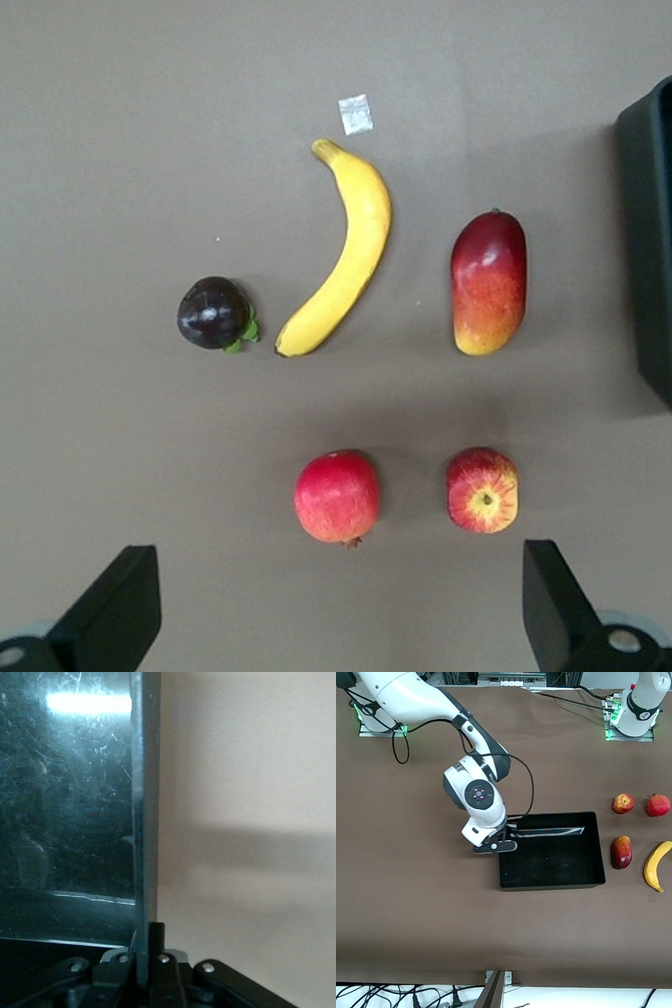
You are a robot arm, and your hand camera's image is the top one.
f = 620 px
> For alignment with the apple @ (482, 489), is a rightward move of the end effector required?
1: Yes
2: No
1
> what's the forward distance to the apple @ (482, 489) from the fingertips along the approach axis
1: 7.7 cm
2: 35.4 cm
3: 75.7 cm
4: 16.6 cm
2
